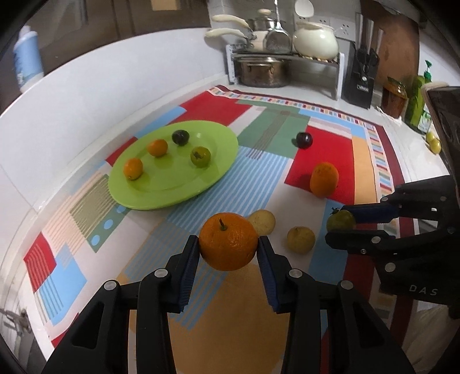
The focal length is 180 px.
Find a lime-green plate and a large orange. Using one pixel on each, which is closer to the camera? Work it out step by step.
Lime-green plate: at (170, 179), depth ≈ 24.2 cm
Large orange: at (227, 239), depth ≈ 10.5 cm
Compare the depths: 10.5 < 24.2
Closer: large orange
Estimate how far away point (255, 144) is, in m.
0.283
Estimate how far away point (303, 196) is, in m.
0.201
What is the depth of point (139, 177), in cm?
25.1
